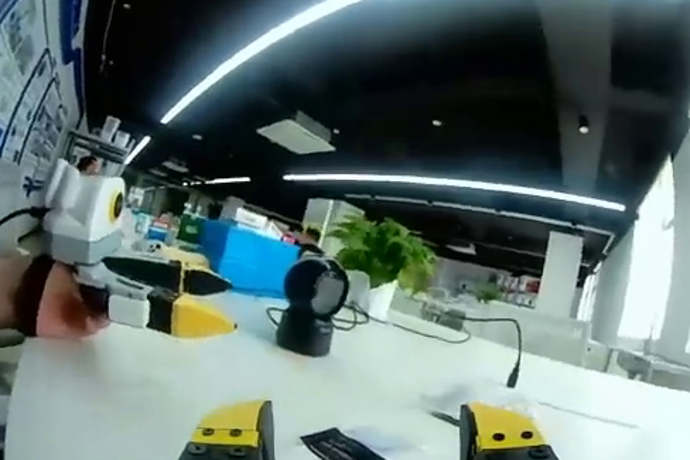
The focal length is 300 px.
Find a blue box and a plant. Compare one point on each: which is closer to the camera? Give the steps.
Blue box: at (253, 261), depth ≈ 66.1 cm
Plant: at (382, 249), depth ≈ 88.1 cm
Comparison: 66.1 < 88.1
Answer: blue box
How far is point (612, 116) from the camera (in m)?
1.837
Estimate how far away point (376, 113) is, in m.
3.275
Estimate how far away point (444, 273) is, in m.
5.411
